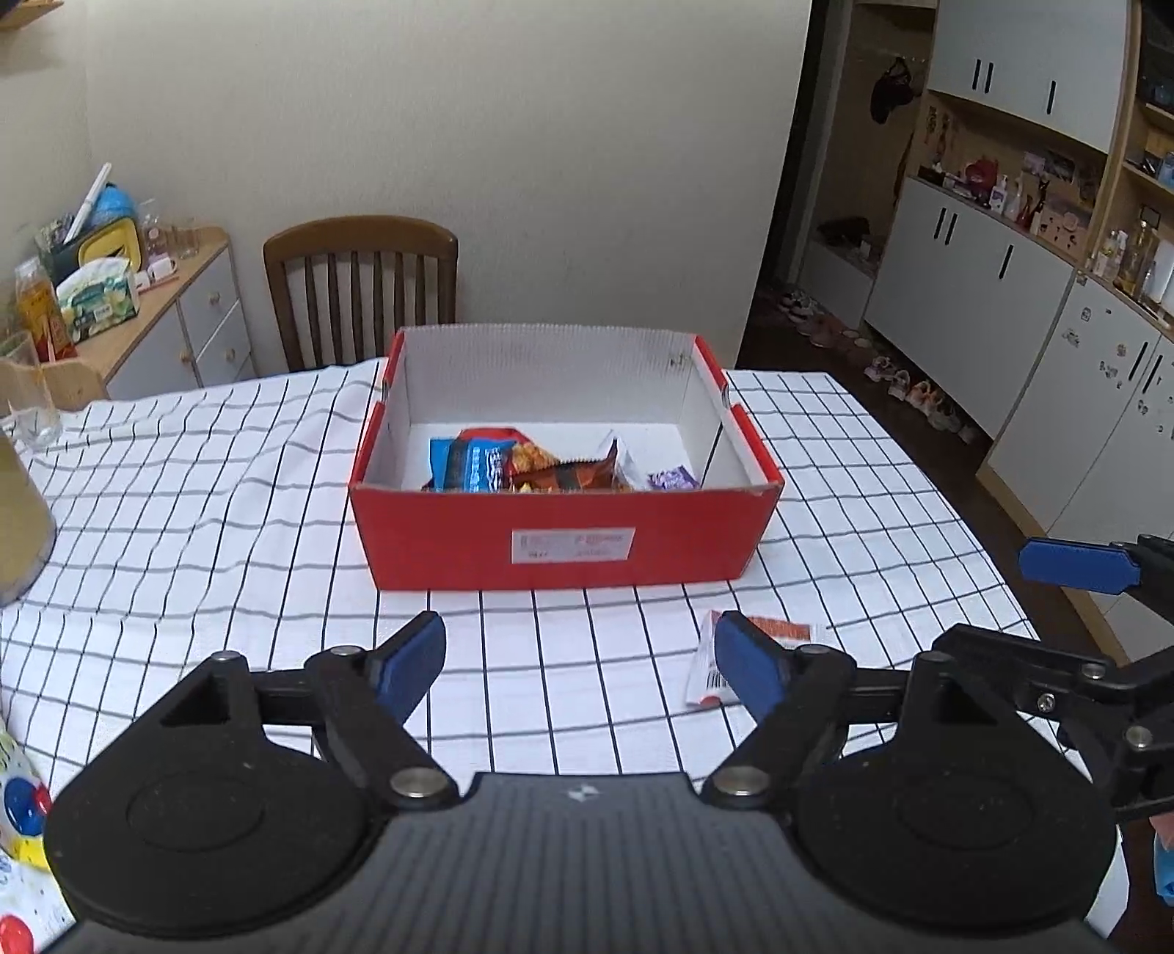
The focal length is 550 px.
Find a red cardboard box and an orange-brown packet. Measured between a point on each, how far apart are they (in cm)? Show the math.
Red cardboard box: at (566, 540), depth: about 35.6 cm
Orange-brown packet: at (569, 474), depth: about 39.2 cm
Difference in the image plane: about 4.4 cm
Depth difference = 39.2 - 35.6 = 3.6 cm
Total distance = sqrt(difference in the image plane^2 + depth difference^2) = sqrt(4.4^2 + 3.6^2) = 5.7 cm
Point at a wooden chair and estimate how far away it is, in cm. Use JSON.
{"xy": [360, 287], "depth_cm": 110.0}
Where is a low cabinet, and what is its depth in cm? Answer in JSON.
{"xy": [169, 316], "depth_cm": 70.6}
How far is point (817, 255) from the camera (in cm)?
266.4
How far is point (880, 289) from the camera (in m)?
2.257
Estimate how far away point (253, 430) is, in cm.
49.9
